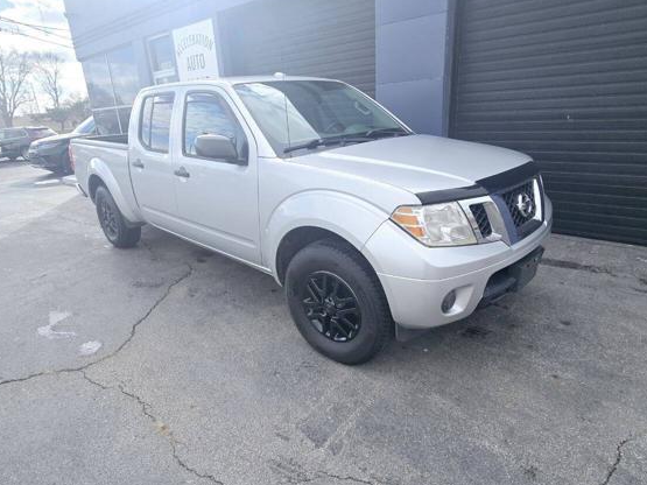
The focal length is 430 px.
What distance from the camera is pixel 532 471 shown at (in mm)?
2012

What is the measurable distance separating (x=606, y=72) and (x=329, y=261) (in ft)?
13.2

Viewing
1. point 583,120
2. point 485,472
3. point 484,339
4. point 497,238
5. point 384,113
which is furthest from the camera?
point 583,120

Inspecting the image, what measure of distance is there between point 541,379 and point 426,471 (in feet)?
3.53

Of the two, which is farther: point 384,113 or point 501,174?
point 384,113

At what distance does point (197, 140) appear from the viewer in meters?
3.04

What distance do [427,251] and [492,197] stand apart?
22.2 inches

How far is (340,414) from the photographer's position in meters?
2.43

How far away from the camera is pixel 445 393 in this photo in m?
2.57

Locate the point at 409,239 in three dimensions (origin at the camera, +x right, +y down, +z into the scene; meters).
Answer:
(0.46, -0.01, 2.29)

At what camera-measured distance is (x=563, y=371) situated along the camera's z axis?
2.71m

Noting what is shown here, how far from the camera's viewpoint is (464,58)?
5547 millimetres

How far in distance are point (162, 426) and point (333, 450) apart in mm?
991

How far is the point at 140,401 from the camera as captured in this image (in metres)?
2.62

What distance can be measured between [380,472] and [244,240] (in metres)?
1.94

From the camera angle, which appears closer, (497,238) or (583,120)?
(497,238)

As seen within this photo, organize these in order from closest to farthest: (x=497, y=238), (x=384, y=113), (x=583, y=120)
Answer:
(x=497, y=238), (x=384, y=113), (x=583, y=120)

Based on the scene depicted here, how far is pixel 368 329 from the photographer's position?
8.42 feet

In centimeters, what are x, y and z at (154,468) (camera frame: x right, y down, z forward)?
(-85, 113, 212)

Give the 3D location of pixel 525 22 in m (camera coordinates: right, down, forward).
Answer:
(2.31, -2.51, 4.98)

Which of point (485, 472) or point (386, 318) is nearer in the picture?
point (485, 472)

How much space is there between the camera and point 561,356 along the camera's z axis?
2.86 m

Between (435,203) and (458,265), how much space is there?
0.35 m
